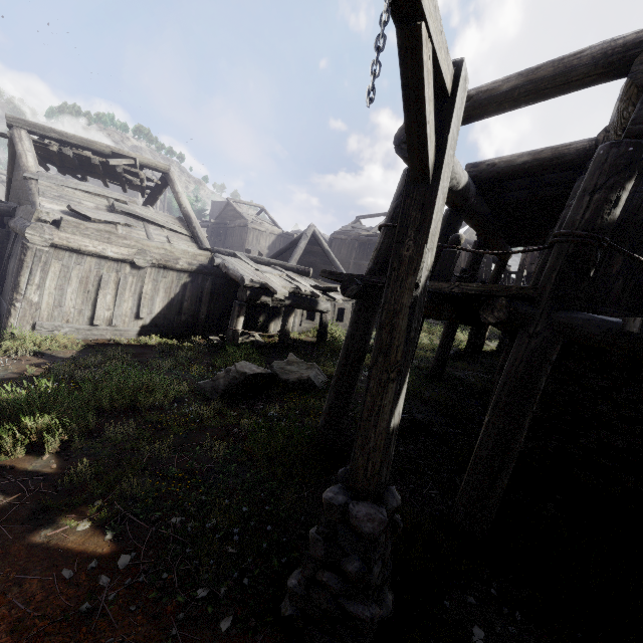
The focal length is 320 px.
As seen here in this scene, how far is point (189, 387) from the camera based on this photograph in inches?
296

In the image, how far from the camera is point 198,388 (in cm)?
743

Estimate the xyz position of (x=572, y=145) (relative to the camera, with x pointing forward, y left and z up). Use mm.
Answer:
(5570, -4343, 3055)

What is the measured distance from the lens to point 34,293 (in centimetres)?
833

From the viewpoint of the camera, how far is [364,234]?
31188 mm

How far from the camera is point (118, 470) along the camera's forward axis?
4.20 m

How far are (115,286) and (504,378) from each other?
417 inches

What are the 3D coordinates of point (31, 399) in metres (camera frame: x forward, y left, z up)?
(4.96, 4.47, -1.20)

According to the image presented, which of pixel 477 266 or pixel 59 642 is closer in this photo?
pixel 59 642

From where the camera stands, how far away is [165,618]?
2.73 metres

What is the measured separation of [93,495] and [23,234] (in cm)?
794

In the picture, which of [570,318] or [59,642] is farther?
[570,318]

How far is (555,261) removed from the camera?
11.6 ft

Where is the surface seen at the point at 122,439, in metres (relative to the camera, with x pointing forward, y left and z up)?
(5.09, 3.16, -1.87)

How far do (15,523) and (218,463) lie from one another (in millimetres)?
2210

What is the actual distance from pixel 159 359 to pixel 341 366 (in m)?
6.08

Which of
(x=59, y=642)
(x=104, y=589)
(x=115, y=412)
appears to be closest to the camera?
(x=59, y=642)

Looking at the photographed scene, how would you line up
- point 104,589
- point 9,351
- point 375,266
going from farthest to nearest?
point 9,351 → point 375,266 → point 104,589

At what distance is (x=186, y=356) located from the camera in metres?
9.42

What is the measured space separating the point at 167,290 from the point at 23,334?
3.91 metres

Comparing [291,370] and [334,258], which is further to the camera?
[334,258]

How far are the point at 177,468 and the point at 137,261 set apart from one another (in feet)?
25.1

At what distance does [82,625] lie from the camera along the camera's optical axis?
2580mm
